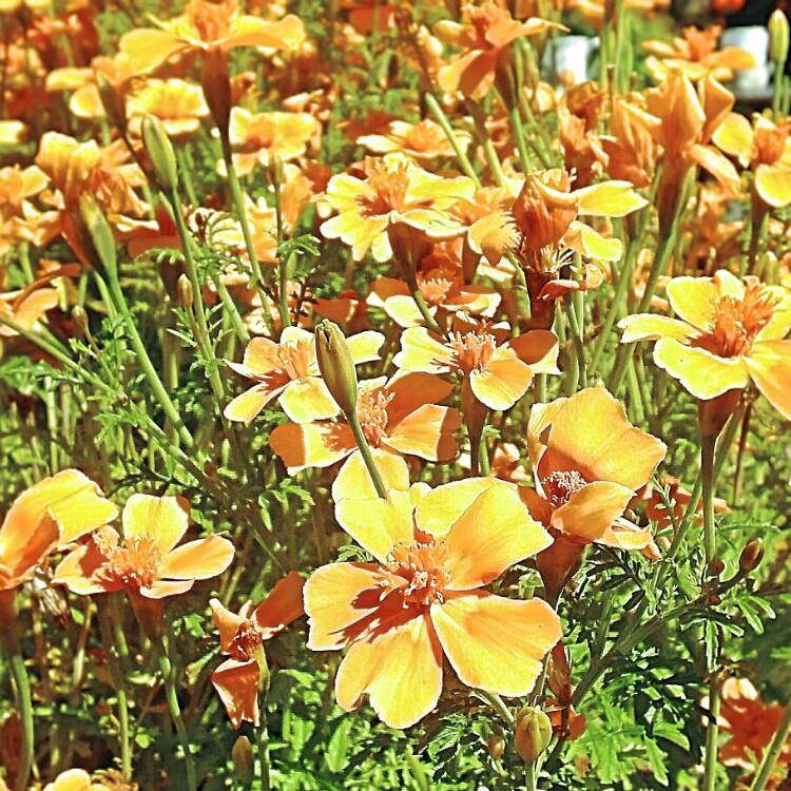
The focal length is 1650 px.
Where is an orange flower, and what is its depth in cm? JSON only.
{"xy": [431, 598], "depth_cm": 24.6}
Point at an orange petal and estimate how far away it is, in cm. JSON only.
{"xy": [496, 639], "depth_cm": 24.0}
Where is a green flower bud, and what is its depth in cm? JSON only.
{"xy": [336, 366], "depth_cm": 24.6}
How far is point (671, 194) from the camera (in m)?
0.307
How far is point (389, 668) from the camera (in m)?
0.239
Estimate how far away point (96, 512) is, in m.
0.277
